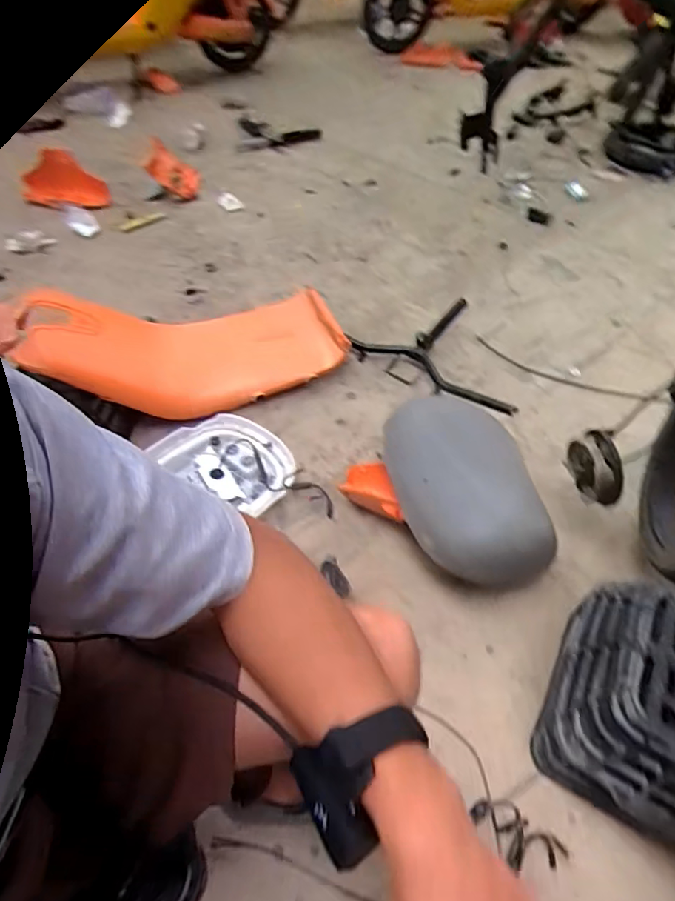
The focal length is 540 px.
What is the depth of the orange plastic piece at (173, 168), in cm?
167.9
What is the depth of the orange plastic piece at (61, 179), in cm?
158.4
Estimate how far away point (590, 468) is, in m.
0.85
